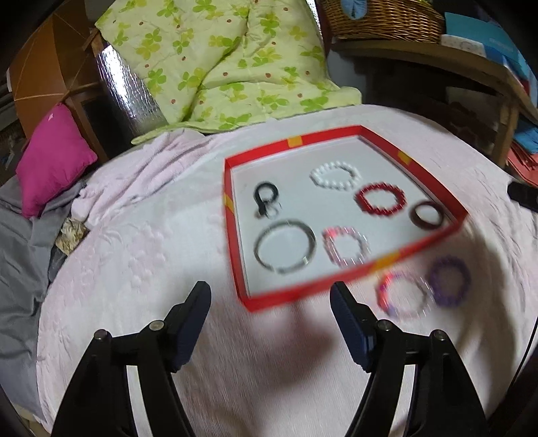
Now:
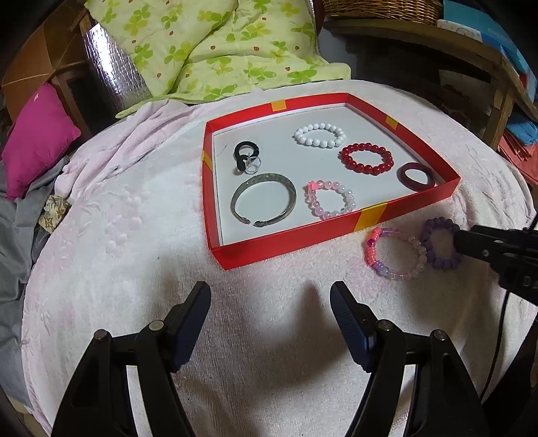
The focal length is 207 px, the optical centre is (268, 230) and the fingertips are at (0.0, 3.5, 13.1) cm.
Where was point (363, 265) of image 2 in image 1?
[375, 308]
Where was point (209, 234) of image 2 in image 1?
[237, 281]
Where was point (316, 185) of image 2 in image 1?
[334, 231]
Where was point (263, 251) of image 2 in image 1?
[287, 298]
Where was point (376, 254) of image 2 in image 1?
[387, 297]
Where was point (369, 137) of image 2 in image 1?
[382, 174]
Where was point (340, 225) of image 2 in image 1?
[355, 271]
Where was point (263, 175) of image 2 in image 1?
[284, 221]
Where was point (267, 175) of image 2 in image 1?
[287, 221]
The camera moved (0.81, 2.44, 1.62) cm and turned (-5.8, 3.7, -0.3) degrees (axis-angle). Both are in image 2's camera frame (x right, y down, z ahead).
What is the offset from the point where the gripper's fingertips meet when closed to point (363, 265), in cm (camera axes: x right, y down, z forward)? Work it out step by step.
Match in image 1: (375, 308)
Lens distortion: too large to triangulate
Estimated depth ≈ 14.6 cm
Right of the camera ≈ 7.3 cm
Down from the camera ≈ 2.7 cm
From the fingertips = (right, down, depth) − fingertips = (7.3, 2.7, 14.6) − (0.0, 3.5, 13.1) = (7.3, -0.8, 1.5) cm
Between the fingers? no
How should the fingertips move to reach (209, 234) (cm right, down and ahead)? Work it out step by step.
Match in image 1: (237, 281)
Lens distortion: too large to triangulate
Estimated depth ≈ 15.1 cm
Right of the camera = (x − centre x) × depth / focal length = (209 − 268) × 15.1 / 207 = -4.3 cm
Down from the camera = (y − centre y) × depth / focal length = (234 − 230) × 15.1 / 207 = 0.3 cm
From the fingertips = (right, down, depth) − fingertips = (-4.3, 0.3, 15.1) − (0.0, 3.5, 13.1) = (-4.3, -3.2, 2.0) cm
Between the fingers? no
